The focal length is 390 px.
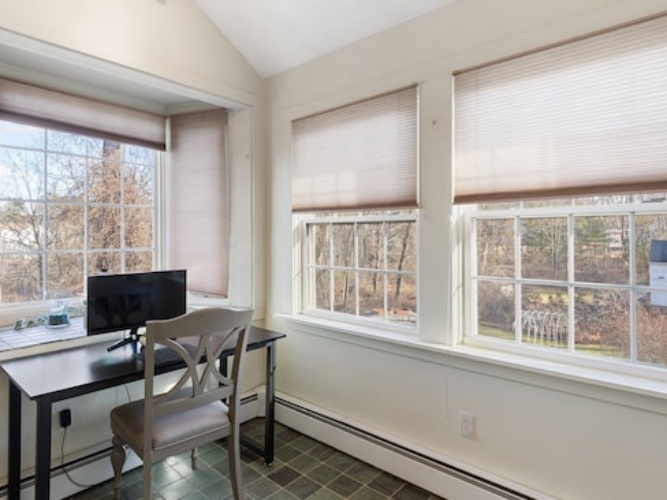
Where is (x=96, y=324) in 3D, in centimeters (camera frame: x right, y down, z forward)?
(-120, 38, 198)

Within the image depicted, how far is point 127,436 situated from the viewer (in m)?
1.76

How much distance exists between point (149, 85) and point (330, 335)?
1.87 m

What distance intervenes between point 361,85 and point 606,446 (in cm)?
215

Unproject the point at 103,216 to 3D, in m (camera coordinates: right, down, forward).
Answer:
(-1.62, -0.23, 2.75)

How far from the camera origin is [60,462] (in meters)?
2.01

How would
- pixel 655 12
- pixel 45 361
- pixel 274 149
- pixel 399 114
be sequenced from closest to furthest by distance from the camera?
1. pixel 655 12
2. pixel 45 361
3. pixel 399 114
4. pixel 274 149

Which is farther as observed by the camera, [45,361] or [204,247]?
[204,247]

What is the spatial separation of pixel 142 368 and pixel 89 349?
0.50m

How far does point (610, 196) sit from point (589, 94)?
428 mm

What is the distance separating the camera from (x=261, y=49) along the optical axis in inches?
105

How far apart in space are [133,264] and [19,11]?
5.35 feet

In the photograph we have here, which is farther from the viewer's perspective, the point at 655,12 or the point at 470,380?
the point at 470,380

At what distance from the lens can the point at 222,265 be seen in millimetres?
2914

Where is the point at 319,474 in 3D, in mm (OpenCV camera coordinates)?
(-81, 1260, 2193)

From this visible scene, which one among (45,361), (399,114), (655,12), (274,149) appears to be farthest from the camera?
(274,149)

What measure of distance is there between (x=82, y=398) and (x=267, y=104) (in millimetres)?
2214

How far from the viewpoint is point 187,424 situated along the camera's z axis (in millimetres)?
1810

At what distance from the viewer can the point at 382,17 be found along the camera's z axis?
7.19 feet

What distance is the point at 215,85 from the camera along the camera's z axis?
2568 millimetres

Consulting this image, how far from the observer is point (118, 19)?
2.09 m

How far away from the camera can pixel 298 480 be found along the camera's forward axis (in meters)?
2.14
